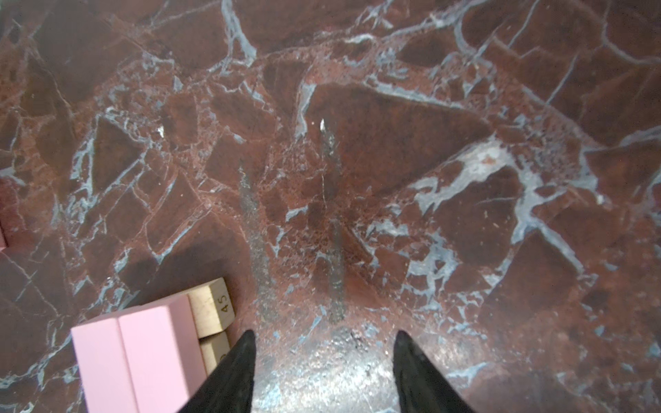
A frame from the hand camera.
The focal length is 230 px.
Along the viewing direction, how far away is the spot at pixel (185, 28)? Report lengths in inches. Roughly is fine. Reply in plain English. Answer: The camera is separated from the spot at pixel (185, 28) by 6 inches.
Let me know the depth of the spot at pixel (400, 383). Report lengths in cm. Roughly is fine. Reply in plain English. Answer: Seen from the camera, the spot at pixel (400, 383) lies at a depth of 9 centimetres.
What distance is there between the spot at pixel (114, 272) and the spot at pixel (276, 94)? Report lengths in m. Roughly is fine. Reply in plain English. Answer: The 3D distance between the spot at pixel (114, 272) and the spot at pixel (276, 94) comes to 0.15 metres.
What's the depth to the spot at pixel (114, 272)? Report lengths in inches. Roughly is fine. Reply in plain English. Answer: The spot at pixel (114, 272) is at a depth of 6 inches.
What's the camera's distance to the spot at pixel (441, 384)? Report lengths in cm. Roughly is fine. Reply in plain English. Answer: The spot at pixel (441, 384) sits 7 centimetres from the camera.
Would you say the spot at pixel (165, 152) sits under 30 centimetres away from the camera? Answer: Yes
